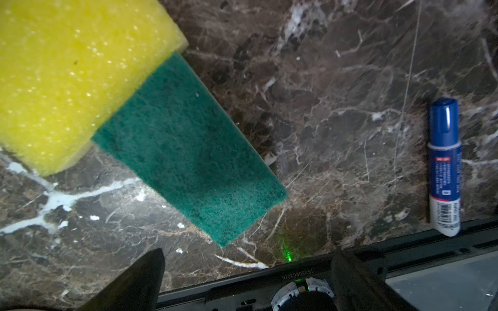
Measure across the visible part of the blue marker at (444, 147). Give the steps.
Real size ~ 12.4 cm
Edge pixels: (444, 97), (444, 234)
Apparent size = 234 - 97 = 137 px
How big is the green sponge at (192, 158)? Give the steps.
Real size ~ 11.4 cm
Edge pixels: (133, 94), (252, 223)
Apparent size = sqrt((252 - 133)**2 + (223 - 94)**2) = 176 px
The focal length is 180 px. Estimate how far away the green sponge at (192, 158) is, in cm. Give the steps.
Distance from the camera = focal length * real size / apparent size = 180 * 11.4 / 176 = 11.7 cm
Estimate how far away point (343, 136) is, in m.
0.144
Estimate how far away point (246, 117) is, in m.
0.131
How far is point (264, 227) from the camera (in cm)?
16.4
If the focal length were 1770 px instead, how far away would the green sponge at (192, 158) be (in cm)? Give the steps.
Distance from the camera = focal length * real size / apparent size = 1770 * 11.4 / 176 = 114.6 cm
